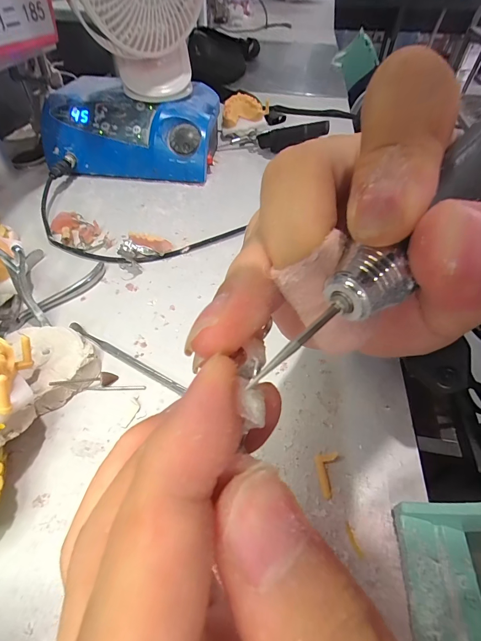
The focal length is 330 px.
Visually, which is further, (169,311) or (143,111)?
(143,111)

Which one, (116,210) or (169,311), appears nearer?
(169,311)

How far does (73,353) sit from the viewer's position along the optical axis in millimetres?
249

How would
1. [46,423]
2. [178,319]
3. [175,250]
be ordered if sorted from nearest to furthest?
[46,423]
[178,319]
[175,250]

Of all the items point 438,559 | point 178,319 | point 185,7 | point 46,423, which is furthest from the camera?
point 185,7

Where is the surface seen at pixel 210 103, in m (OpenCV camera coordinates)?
(-0.044, -0.322, 0.486)

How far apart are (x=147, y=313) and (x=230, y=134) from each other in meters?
0.424

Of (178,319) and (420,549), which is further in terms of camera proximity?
(178,319)

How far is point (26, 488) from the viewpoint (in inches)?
7.81

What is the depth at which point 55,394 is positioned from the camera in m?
0.231

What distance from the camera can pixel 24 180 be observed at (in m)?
0.468

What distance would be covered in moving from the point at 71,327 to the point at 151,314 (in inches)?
2.61

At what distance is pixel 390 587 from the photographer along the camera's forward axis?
0.550 ft

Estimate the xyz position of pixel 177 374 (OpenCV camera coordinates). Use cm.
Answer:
(-4.8, 4.1, 25.1)

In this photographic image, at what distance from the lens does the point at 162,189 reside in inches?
17.72

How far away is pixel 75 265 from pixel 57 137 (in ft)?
0.770

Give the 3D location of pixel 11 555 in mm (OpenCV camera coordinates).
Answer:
(-124, 127, 177)

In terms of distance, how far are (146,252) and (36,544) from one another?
0.840 feet

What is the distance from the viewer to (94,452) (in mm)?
212

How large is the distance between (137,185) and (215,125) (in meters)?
0.166

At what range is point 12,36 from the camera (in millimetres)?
358

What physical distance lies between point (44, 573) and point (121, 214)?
360 millimetres

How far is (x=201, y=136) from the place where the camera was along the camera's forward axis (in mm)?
448
